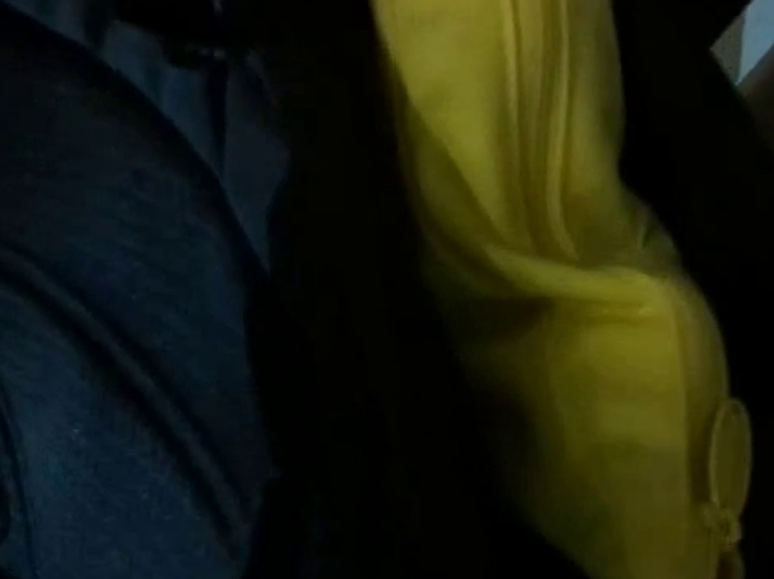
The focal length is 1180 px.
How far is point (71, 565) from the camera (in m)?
0.365
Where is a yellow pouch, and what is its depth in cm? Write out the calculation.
Pixel: (541, 227)
Edge pixels: (421, 263), (637, 197)
Apparent span = sqrt((637 - 421)^2 + (263 - 197)^2) = 226 px
True span: about 5.1 cm
Depth = focal length * true span / apparent span = 1180 * 5.1 / 226 = 26.6 cm
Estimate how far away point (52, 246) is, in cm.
33.7
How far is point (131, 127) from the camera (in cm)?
29.1
